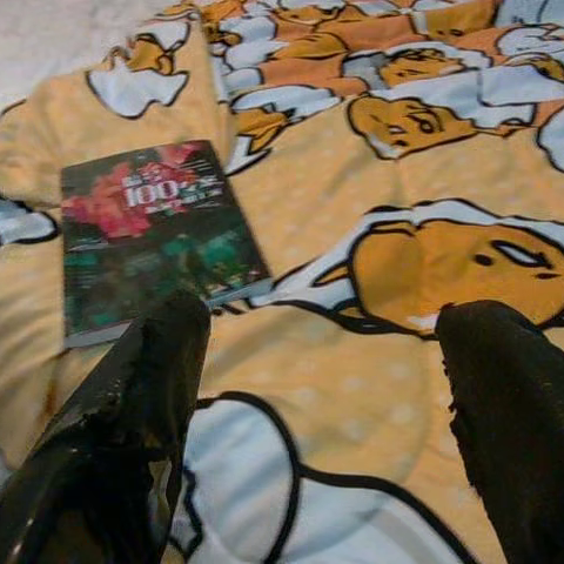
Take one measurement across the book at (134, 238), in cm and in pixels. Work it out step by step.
Physical size ≈ 13.8 cm
Edges: (63, 261), (238, 207)
Size in the image = √((238 − 63)² + (261 − 207)²) = 183 px
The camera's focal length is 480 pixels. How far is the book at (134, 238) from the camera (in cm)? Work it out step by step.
Distance from the camera = focal length × physical size ÷ size in the image = 480 × 13.8 ÷ 183 = 36.2 cm
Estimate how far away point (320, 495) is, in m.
0.220
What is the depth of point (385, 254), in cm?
31.7
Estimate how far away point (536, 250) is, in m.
0.308
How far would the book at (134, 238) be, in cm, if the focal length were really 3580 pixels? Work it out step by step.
Distance from the camera = focal length × physical size ÷ size in the image = 3580 × 13.8 ÷ 183 = 270.0 cm
